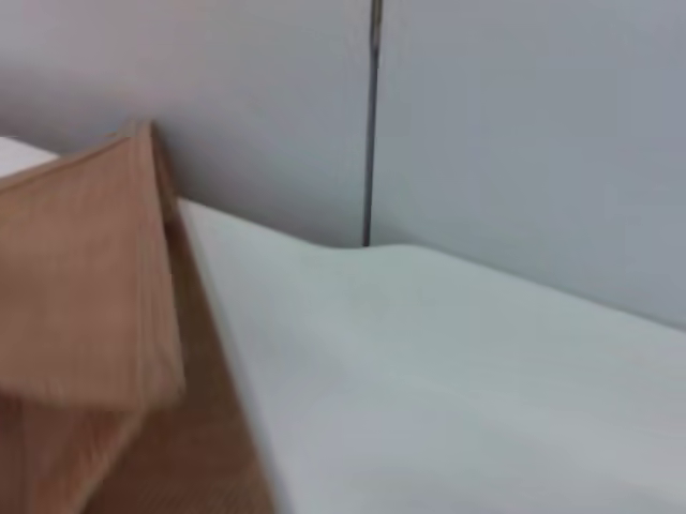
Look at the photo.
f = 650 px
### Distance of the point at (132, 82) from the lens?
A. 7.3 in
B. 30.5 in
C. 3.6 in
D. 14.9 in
D. 14.9 in

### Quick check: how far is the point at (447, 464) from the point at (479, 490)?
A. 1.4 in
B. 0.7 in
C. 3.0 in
B. 0.7 in

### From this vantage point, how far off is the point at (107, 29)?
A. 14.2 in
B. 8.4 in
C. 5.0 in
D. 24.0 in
A. 14.2 in

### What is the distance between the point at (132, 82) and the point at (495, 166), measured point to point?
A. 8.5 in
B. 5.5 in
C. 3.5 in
A. 8.5 in

